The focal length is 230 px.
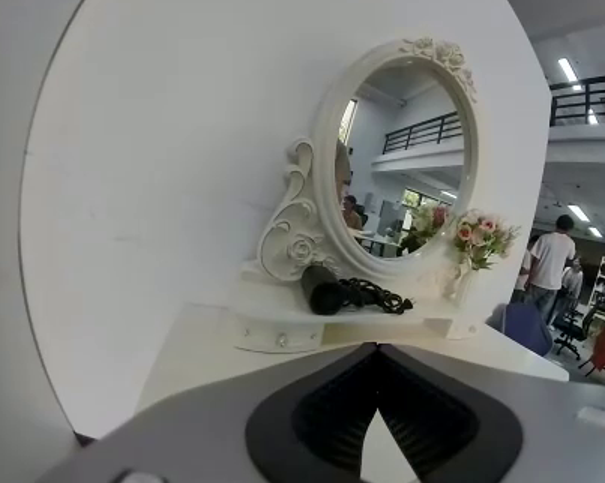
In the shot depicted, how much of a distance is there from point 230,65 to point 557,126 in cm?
337.0

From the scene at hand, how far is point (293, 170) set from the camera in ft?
1.492

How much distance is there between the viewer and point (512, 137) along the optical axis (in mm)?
565

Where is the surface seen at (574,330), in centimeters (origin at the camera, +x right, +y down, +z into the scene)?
(395.3, 145.5, 168.7)

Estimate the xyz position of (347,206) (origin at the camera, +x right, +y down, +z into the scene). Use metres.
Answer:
(0.103, -0.084, 0.522)

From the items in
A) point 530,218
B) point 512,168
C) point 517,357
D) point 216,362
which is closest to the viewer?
point 216,362

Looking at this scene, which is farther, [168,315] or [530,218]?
[530,218]

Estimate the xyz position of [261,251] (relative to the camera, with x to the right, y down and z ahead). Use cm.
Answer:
(-8.5, 2.0, 48.6)

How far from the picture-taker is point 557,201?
95.93 inches

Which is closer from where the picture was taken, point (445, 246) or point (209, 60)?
point (209, 60)

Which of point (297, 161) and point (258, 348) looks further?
point (297, 161)

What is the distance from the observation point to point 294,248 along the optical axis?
1.600ft

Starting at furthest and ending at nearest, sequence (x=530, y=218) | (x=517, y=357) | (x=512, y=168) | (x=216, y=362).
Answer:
1. (x=530, y=218)
2. (x=512, y=168)
3. (x=517, y=357)
4. (x=216, y=362)

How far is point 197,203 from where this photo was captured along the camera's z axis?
47.7cm

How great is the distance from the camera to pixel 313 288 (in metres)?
0.407

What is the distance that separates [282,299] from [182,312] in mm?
238

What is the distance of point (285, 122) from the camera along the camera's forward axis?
18.23 inches

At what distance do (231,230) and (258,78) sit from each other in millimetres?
325

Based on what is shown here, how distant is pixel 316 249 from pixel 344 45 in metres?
0.486

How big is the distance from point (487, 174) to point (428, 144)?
0.776 feet

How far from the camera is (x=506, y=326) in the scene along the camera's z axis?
685 mm

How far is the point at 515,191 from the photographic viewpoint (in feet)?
2.074

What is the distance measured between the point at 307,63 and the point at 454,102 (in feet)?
1.456
